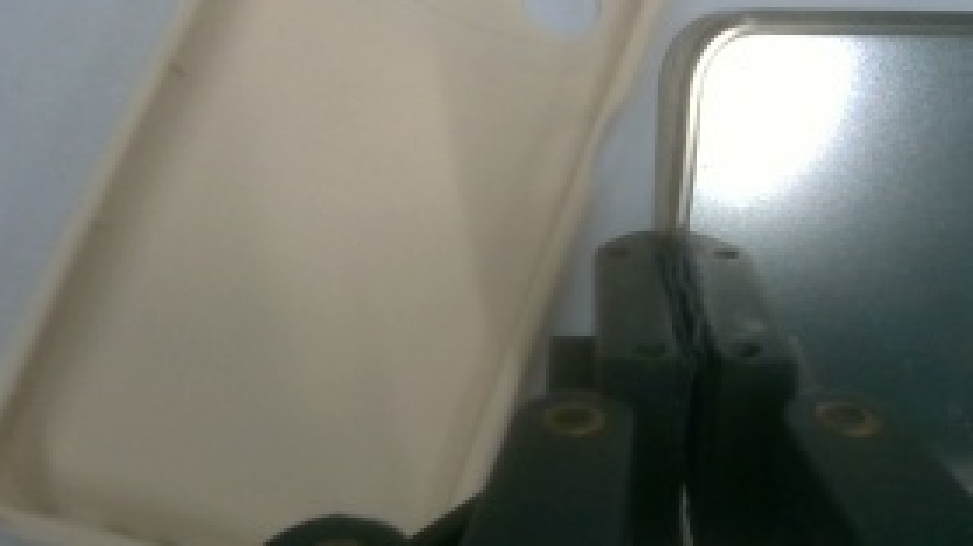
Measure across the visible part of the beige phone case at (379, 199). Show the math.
Real size ~ 8.6 cm
Edges: (134, 109), (558, 265)
Size in pixels = sqrt((558 - 134)**2 + (265 - 109)**2) = 452 px
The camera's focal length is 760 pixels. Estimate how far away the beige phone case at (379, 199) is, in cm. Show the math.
Depth = focal length * real size / size in pixels = 760 * 8.6 / 452 = 14.5 cm
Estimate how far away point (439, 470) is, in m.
0.147
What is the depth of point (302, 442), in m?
0.142
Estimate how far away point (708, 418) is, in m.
0.078
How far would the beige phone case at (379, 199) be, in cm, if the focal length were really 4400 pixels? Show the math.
Depth = focal length * real size / size in pixels = 4400 * 8.6 / 452 = 83.7 cm
